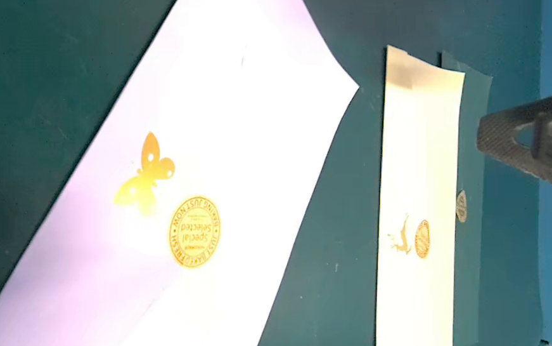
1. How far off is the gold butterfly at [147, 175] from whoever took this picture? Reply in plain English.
Roughly 14 centimeters.
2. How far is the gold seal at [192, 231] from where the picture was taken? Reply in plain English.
Maybe 16 centimeters.
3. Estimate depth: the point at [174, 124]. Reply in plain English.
Somewhere near 15 centimeters.
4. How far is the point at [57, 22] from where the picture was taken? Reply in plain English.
Roughly 11 centimeters.
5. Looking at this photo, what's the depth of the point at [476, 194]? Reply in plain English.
41 centimeters or so.
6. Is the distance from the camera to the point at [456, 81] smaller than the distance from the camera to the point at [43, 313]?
No.
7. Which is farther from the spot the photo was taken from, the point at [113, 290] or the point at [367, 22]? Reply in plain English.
The point at [367, 22] is farther.
